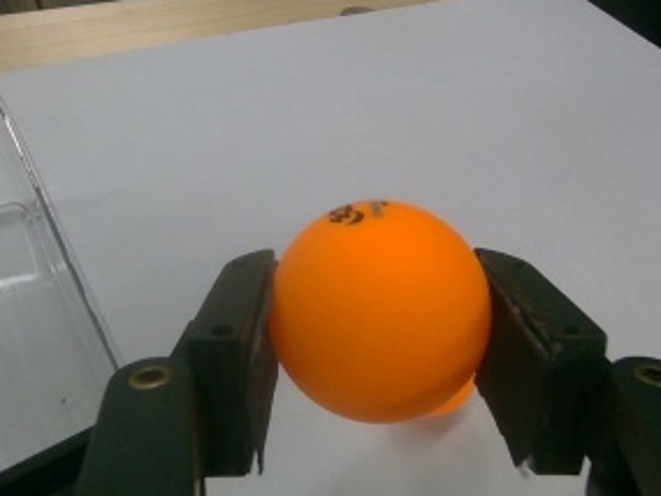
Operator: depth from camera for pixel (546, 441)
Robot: Close to 0.070 metres.
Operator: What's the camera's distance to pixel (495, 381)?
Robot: Looks like 0.081 metres.
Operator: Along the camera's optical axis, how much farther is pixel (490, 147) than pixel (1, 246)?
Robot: Depth difference is 0.120 metres.
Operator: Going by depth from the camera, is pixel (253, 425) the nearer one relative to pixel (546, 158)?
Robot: yes
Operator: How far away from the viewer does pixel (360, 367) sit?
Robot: The depth is 0.069 metres.
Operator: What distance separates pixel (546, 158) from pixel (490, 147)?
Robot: About 0.042 metres.
